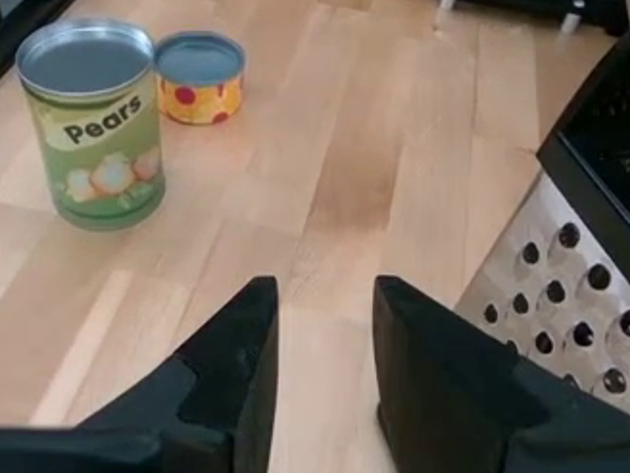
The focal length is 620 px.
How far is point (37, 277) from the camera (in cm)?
32.8
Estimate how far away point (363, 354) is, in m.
0.311
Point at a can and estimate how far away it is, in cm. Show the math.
Pixel: (87, 56)
Endpoints: (81, 21), (99, 229)
Apparent span = sqrt((99 - 81)**2 + (229 - 21)**2) = 209 px
Actual span ~ 11.3 cm
Depth = focal length * actual span / apparent span = 620 * 11.3 / 209 = 33.5 cm
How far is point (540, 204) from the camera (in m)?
0.168
